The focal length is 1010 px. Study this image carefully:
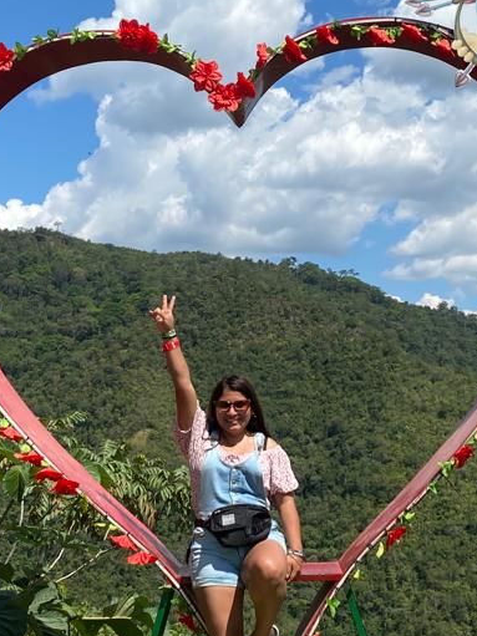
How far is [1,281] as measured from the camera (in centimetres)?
5304

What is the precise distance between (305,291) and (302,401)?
13.0 meters

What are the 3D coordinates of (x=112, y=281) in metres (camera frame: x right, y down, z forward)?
(-6.48, -1.85, 52.36)

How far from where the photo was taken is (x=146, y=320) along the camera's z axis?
44693 mm

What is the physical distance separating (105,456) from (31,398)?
28072 millimetres

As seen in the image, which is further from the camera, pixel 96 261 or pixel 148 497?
pixel 96 261

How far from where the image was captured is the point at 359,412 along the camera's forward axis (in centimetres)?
3845

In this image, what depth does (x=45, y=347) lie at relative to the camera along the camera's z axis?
43868mm

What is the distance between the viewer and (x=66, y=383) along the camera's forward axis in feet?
130

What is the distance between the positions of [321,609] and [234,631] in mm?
339

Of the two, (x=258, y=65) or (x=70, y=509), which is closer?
(x=258, y=65)

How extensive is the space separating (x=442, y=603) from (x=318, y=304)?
2328 cm

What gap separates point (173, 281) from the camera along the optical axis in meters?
51.7

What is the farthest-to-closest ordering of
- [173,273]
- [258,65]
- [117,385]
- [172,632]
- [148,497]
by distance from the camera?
[173,273] > [117,385] > [148,497] > [172,632] > [258,65]

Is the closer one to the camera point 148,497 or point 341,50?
point 341,50

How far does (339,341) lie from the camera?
44456 mm

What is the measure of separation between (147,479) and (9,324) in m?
34.5

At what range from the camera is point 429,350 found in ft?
177

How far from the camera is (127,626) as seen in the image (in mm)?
3612

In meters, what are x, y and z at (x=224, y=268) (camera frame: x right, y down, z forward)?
(-0.71, -2.59, 53.01)

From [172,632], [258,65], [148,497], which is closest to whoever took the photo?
[258,65]

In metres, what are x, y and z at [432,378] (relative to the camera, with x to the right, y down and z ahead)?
(7.95, 2.50, 41.41)

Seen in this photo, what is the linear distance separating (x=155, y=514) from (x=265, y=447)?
9382 mm
